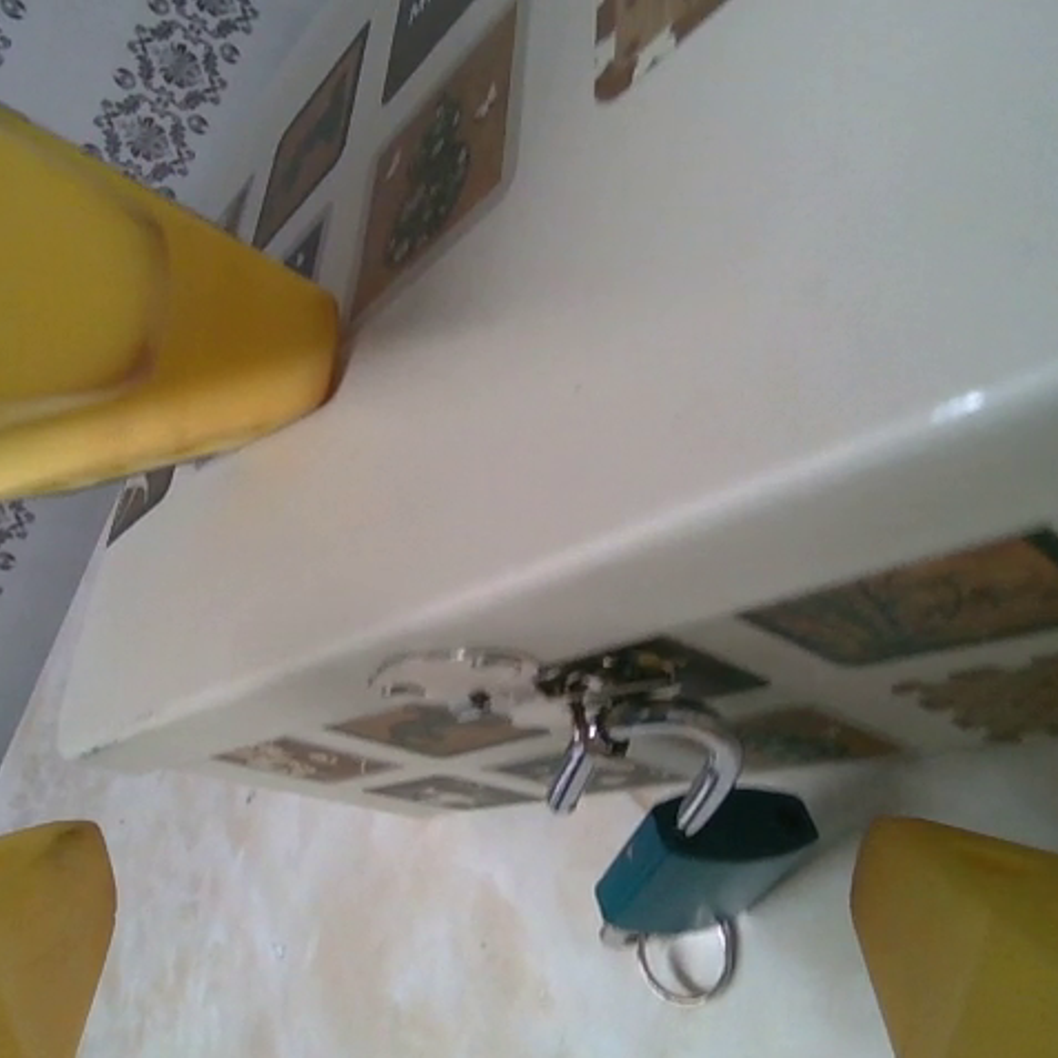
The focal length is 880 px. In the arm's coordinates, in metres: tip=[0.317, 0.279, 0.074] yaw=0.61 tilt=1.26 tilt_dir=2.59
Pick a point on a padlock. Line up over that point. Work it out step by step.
Padlock: pixel (702, 859)
Spot straight below the gripper: (819, 935)
Error right in the image: about 0.000 m
Error up in the image: about 0.006 m
Image right, in the arm's axes = (cos(yaw), sin(yaw)) = (cos(0.61), sin(0.61)) = (0.820, 0.573)
Image up, in the arm's axes = (-sin(yaw), cos(yaw)) = (-0.573, 0.820)
Move = error right * image right + error up * image up = 0.000 * (0.820, 0.573) + 0.006 * (-0.573, 0.820) = (-0.003, 0.005) m
Target = tip + move = (0.317, 0.279) + (-0.003, 0.005) = (0.314, 0.284) m
Length of the move = sqrt((-0.003)^2 + 0.005^2) = 0.006 m
Lined up already (within 0.02 m)? 0.006 < 0.02, so yes
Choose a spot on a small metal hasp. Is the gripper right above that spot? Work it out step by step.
Small metal hasp: pixel (586, 708)
Spot straight below the gripper: (819, 935)
Error right in the image: about 0.010 m (measured in the arm's xy plane; from this camera angle, the point appears left of the landing spot)
Error up in the image: about 0.016 m
Image right, in the arm's axes = (cos(yaw), sin(yaw)) = (cos(0.61), sin(0.61)) = (0.820, 0.573)
Image up, in the arm's axes = (-sin(yaw), cos(yaw)) = (-0.573, 0.820)
Move = error right * image right + error up * image up = 0.010 * (0.820, 0.573) + 0.016 * (-0.573, 0.820) = (-0.001, 0.019) m
Target = tip + move = (0.317, 0.279) + (-0.001, 0.019) = (0.316, 0.298) m
Length of the move = sqrt((-0.001)^2 + 0.019^2) = 0.019 m
Lined up (within 0.02 m)? 0.019 < 0.02, so yes
